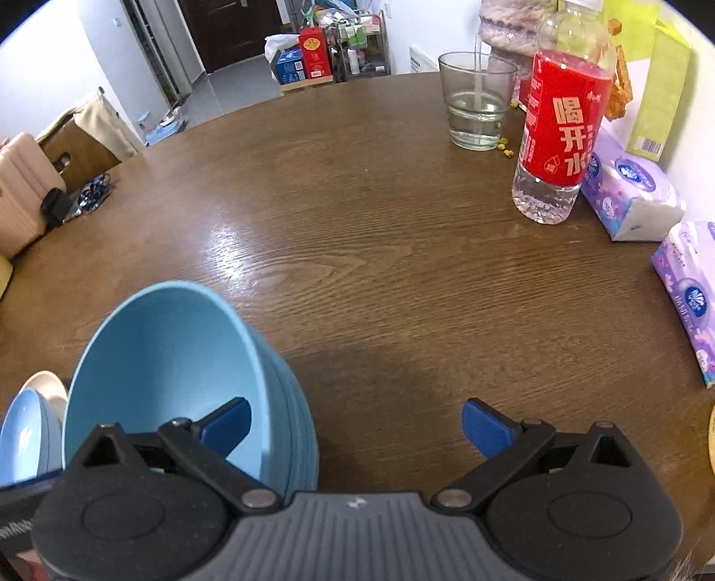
Operator: I'm wondering how far the point at x=621, y=246 is from the point at x=607, y=214. Give it in cm. Use a full sentence.
Robot: The real-world distance between the point at x=607, y=214 and the point at x=621, y=246 is approximately 3.7 cm.
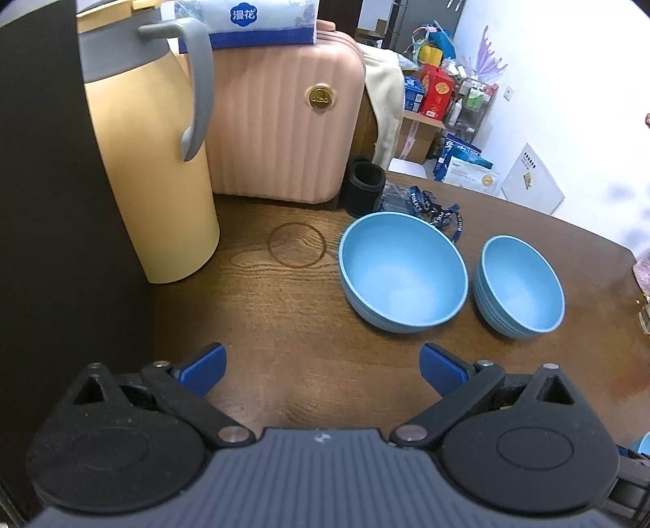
Operator: I'm wondering how far the point at x=351, y=180 is from the point at x=152, y=76. Give it in cm. Use a full sentence.
Robot: The real-world distance between the point at x=152, y=76 and the point at x=351, y=180 is approximately 29.5 cm.
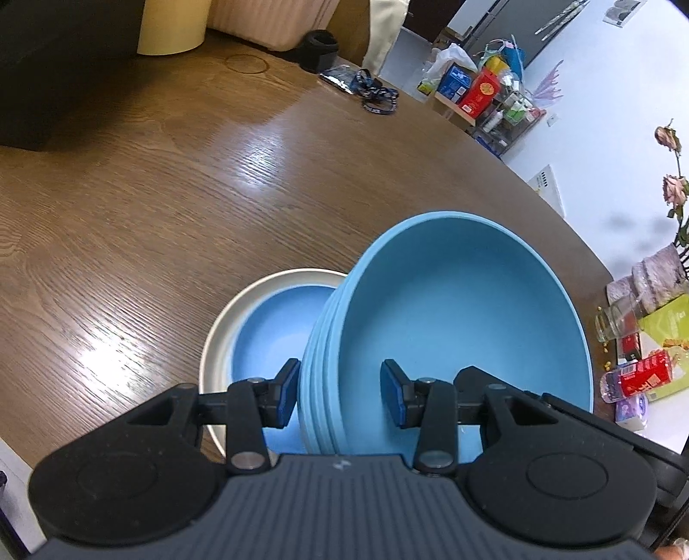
Operator: I'm wondering how far the point at x=474, y=529 is from the point at x=507, y=355. Give it in cm. Use a full sentence.
Robot: The real-world distance between the point at x=507, y=355 and the point at x=474, y=529 is approximately 16.2 cm.
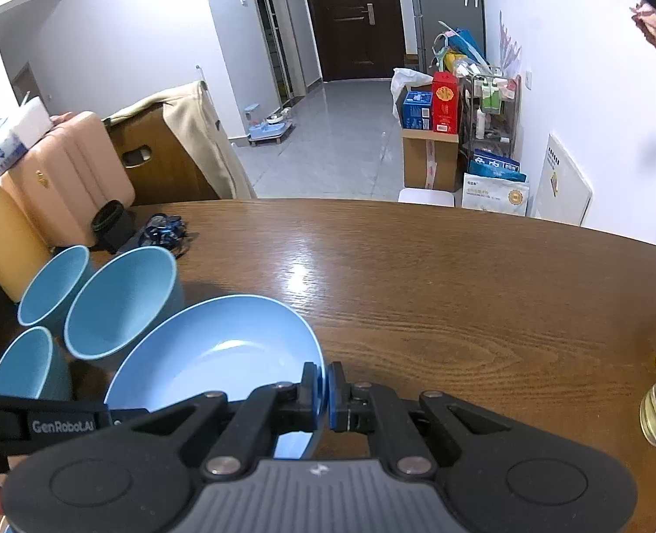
Operator: I'm wondering how far the point at x=383, y=164 is from the point at x=443, y=356. Give it in cm. Use a full sentence.
Robot: The real-world distance between the point at x=443, y=356 and the point at x=383, y=164 is approximately 202.3 cm.
